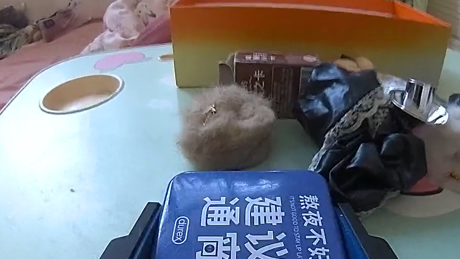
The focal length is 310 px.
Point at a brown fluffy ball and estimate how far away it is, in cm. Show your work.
Position in the image: (227, 129)
Edge pixels: (181, 127), (274, 127)
Span in the image = 274 - 181 = 93 px
Actual span ≈ 4.6 cm
Distance = focal length · actual span / span in the image = 310 · 4.6 / 93 = 15.3 cm
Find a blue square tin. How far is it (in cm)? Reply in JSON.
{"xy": [252, 245], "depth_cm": 9.5}
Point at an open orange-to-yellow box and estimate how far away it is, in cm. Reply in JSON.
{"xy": [308, 43], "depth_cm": 21.8}
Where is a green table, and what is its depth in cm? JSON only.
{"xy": [21, 195], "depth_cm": 13.9}
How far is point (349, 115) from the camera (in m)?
0.138
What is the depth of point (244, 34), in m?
0.220
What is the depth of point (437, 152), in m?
0.138
